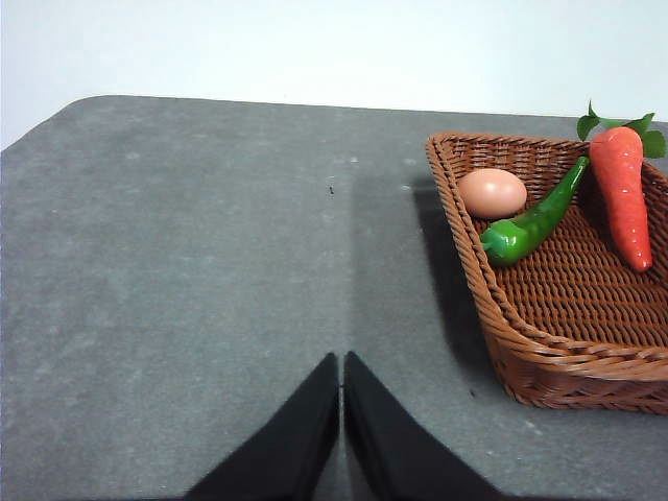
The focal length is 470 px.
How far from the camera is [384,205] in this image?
461 millimetres

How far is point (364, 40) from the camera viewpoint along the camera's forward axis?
2.183ft

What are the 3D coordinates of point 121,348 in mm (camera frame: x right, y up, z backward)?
(-132, -58, -286)

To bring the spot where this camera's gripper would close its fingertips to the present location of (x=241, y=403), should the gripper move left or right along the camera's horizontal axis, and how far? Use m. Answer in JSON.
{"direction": "left", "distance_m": 0.055}

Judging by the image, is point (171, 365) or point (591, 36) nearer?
point (171, 365)

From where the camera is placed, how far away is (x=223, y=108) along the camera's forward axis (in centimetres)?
68.4

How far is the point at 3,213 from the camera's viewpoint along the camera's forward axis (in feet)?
1.33

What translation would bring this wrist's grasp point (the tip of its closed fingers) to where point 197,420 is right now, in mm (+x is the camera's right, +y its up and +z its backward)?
(-76, -58, -124)

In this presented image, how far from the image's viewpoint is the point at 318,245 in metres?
0.39

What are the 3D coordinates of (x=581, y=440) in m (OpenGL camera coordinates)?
(0.126, -0.100, -0.251)

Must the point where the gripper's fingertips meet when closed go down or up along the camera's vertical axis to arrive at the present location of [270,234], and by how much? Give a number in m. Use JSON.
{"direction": "up", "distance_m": 0.044}

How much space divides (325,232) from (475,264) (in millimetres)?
173

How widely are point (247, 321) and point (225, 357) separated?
33 mm

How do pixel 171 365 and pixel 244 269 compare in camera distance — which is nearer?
pixel 171 365

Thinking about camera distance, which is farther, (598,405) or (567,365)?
(598,405)

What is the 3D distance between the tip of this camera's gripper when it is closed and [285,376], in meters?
0.16

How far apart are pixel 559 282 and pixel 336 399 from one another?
296mm

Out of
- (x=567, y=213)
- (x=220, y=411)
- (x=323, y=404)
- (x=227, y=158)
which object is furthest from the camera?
(x=227, y=158)

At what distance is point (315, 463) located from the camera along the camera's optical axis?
0.08 meters

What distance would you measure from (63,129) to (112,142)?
0.258 feet

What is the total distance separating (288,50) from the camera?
2.201 ft

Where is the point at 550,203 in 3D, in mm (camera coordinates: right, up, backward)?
(170, 39, -389)

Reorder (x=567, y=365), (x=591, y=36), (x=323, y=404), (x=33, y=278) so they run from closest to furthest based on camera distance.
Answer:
(x=323, y=404), (x=567, y=365), (x=33, y=278), (x=591, y=36)

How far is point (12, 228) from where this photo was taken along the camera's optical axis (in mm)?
387

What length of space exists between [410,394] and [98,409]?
168 millimetres

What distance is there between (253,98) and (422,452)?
2.286 feet

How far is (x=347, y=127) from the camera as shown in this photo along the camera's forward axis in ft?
2.11
